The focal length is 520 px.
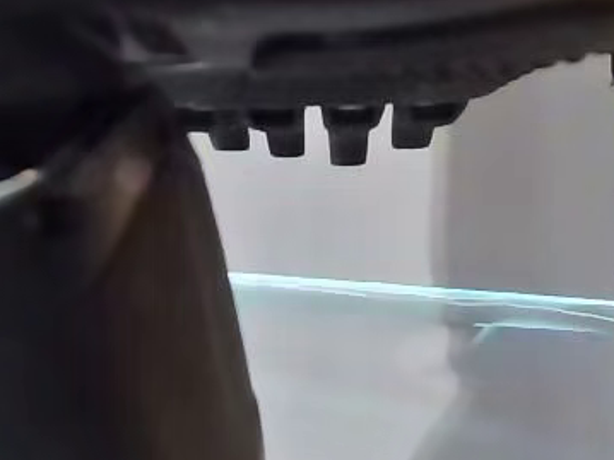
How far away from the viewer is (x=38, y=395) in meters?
0.067

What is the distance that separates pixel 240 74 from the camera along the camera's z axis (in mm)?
78

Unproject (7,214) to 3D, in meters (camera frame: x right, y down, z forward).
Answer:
(-0.030, -0.001, 0.049)

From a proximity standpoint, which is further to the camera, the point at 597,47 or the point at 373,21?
the point at 373,21

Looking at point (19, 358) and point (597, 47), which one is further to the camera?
point (19, 358)

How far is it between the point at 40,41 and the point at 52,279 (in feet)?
0.108

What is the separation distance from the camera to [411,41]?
7.3 centimetres

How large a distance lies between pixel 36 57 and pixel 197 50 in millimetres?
22

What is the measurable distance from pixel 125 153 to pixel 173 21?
1.9 centimetres

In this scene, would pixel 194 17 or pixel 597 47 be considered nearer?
pixel 597 47

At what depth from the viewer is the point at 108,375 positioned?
7.1 centimetres

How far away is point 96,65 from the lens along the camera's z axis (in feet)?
0.233

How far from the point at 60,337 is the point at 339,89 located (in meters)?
0.055

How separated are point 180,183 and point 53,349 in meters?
0.027

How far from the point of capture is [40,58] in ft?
0.224

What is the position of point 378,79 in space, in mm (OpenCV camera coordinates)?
(11, -23, 80)

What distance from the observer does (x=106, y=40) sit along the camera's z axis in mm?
69

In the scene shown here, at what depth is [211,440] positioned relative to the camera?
88 millimetres

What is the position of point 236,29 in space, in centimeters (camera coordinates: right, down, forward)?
(-1.0, -2.8, 6.9)

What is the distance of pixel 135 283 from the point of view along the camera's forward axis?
0.071m
